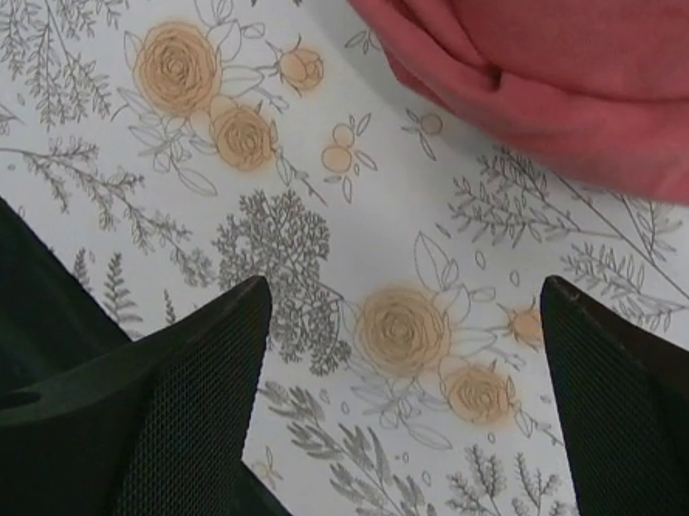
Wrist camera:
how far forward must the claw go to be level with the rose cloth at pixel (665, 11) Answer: 7.2 centimetres
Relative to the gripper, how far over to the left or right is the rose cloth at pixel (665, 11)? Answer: right: 7.3 centimetres
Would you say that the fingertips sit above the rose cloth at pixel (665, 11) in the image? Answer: no
